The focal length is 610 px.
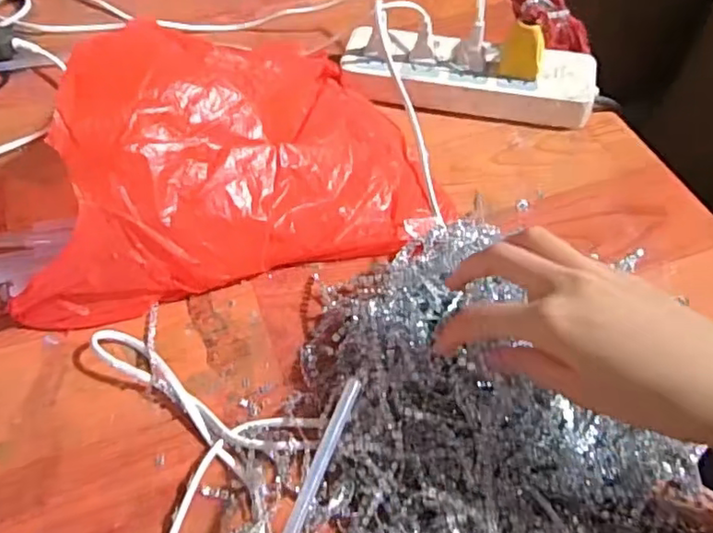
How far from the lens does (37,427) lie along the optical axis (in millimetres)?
372

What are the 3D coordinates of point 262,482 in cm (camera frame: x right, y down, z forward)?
(-5.3, 12.4, 34.5)

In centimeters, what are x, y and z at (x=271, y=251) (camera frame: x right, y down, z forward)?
(-6.0, -1.0, 42.7)

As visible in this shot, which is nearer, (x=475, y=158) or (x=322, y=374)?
(x=322, y=374)

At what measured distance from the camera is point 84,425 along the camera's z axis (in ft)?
1.225

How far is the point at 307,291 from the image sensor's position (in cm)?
43.6

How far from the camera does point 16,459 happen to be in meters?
0.359

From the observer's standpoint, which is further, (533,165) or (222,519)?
(533,165)

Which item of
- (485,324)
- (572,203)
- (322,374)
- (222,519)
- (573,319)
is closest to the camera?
(573,319)

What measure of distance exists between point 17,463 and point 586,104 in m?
0.504

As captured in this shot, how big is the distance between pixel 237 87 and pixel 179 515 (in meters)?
0.282

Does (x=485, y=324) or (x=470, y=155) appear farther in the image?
(x=470, y=155)

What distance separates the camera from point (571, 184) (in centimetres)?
49.6

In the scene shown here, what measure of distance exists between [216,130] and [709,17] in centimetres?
169.7

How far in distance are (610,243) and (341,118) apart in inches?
9.11

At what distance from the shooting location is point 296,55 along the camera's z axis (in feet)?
1.679

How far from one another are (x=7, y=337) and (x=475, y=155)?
389mm

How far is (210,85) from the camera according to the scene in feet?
1.373

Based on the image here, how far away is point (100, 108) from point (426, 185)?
23.9cm

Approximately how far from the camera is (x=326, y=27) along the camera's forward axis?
2.142 ft

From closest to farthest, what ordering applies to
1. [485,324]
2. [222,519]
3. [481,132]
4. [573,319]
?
[573,319], [485,324], [222,519], [481,132]

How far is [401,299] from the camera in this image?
38.7cm

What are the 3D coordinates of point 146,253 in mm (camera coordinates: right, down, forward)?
(-137, -8, 394)
